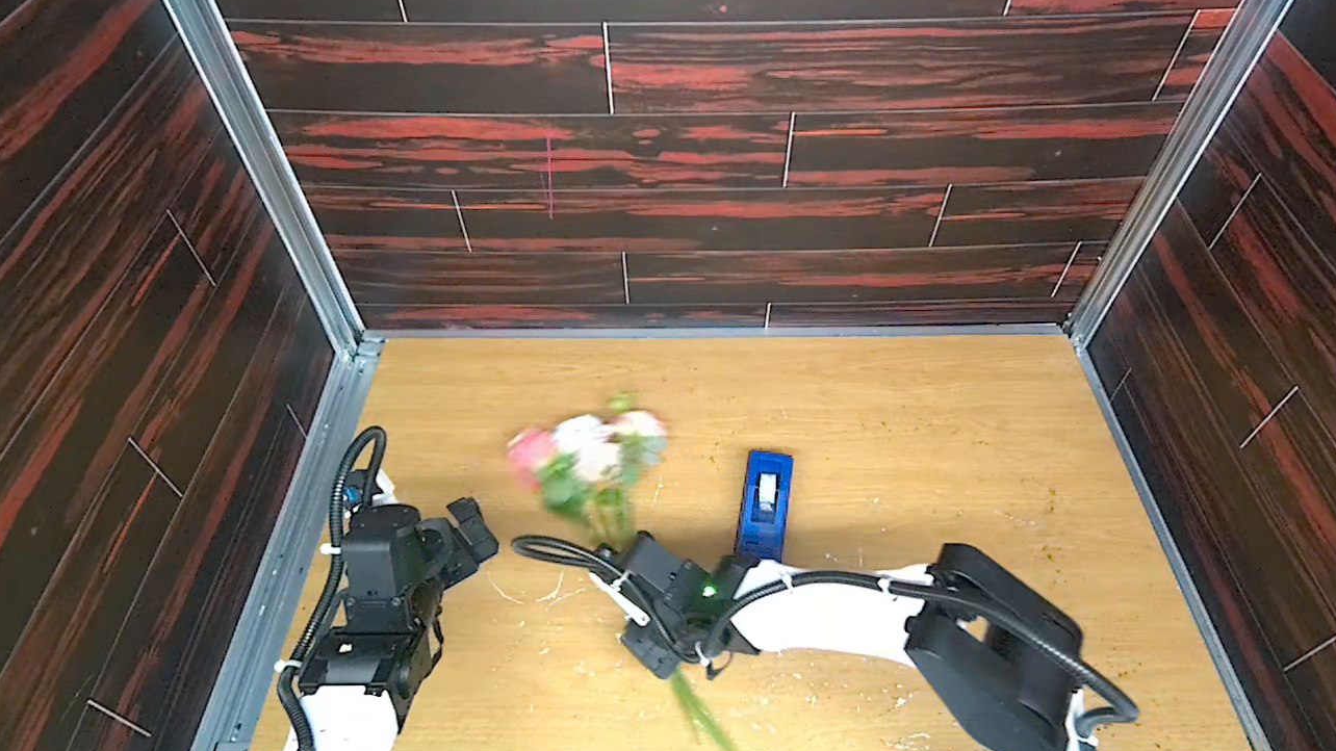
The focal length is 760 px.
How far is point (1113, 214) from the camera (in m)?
1.081
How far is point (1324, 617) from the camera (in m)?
0.785
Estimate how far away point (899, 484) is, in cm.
105.1
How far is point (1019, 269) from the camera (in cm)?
115.7
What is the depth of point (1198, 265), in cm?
96.4
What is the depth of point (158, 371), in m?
0.816
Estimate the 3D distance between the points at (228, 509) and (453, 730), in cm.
39.0
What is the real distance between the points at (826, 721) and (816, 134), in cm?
70.5
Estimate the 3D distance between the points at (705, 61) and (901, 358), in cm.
54.4
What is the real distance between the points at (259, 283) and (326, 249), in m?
0.145
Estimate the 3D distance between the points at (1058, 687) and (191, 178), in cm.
99.5
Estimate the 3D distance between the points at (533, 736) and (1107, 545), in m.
0.755
